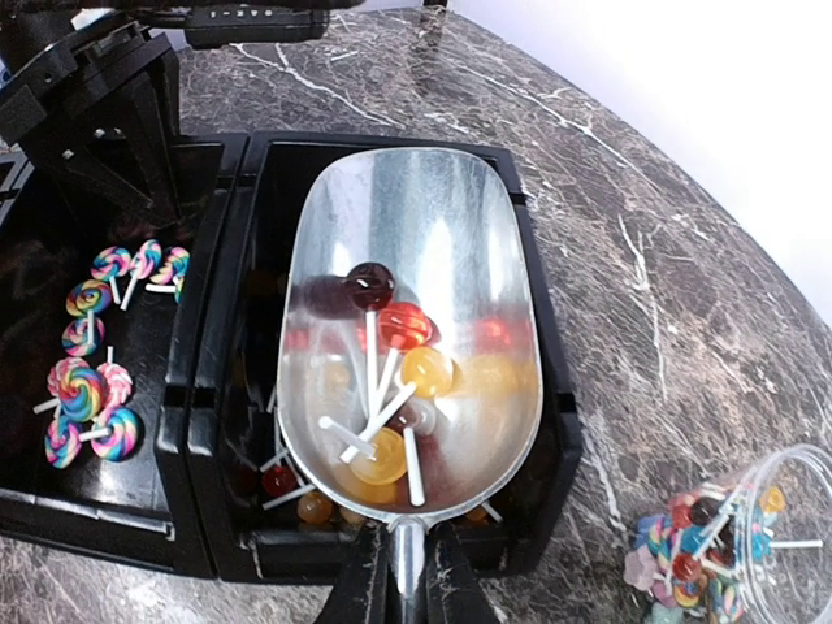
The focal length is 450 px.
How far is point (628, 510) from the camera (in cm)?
20.9
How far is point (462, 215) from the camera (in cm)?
12.8
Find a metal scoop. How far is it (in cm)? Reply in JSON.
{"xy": [429, 213], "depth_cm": 13.0}
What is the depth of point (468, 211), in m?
0.13
